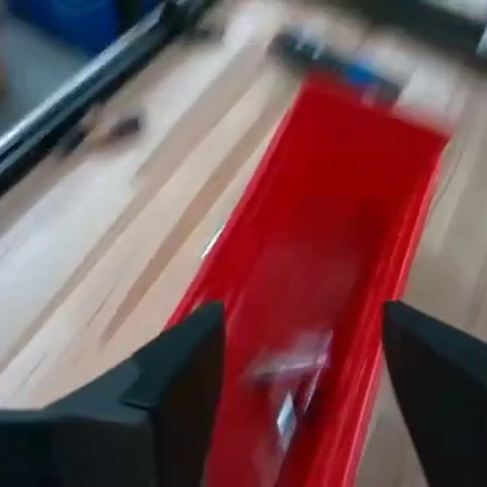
To face the blurred battery @ <288, 368> head-on, the arm should shift in its camera frame down.
The tray @ <342, 203> sits 0.257 m from the gripper's fingertips.
